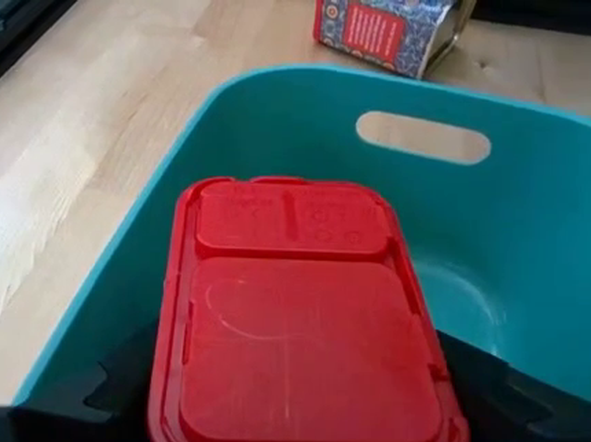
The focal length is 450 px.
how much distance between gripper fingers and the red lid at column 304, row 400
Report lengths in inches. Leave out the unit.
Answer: 1.8
